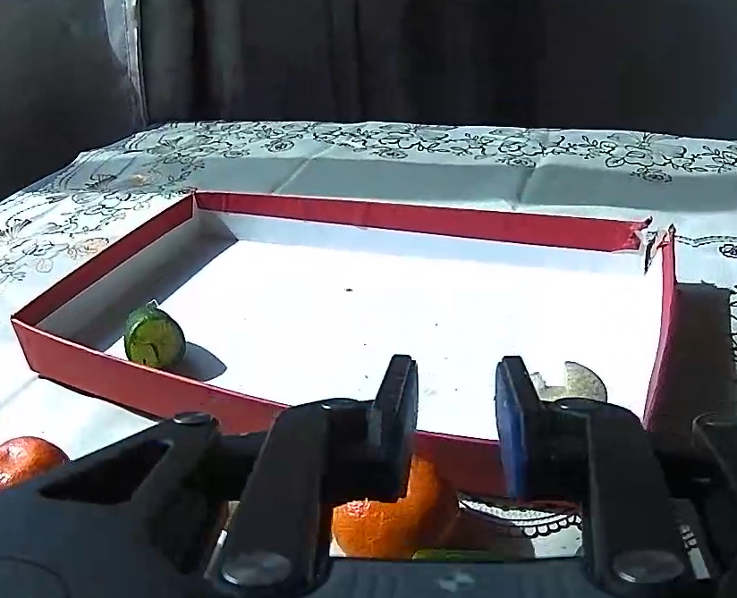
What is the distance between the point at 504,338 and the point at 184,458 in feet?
0.892

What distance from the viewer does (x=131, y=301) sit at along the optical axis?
0.401 metres

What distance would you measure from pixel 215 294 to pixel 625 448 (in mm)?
346

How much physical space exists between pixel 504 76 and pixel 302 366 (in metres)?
1.135

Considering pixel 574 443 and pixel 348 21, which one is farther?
pixel 348 21

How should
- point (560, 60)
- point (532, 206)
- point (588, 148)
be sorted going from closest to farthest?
1. point (532, 206)
2. point (588, 148)
3. point (560, 60)

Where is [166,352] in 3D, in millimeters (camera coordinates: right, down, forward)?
(-103, 29, 331)

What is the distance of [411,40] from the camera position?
107.3 centimetres

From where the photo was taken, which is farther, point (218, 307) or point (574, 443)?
point (218, 307)

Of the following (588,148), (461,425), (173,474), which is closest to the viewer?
(173,474)

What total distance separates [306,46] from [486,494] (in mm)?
816

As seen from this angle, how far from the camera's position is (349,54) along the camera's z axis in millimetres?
978

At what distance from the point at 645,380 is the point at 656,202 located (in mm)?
237

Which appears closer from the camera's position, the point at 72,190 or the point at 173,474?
the point at 173,474

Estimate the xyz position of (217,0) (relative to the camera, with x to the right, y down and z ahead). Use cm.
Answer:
(-20.3, -37.6, 78.8)

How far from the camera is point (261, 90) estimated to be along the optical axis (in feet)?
2.890

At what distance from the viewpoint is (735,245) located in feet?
1.309

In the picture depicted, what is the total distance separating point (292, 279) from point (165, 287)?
0.083 metres

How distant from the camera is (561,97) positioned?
1.317m

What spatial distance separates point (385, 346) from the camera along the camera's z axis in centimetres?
34.6

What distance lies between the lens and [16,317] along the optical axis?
328 mm

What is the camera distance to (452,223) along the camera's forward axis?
407 millimetres

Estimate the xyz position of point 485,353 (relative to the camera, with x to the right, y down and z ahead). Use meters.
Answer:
(0.058, 0.028, 0.331)
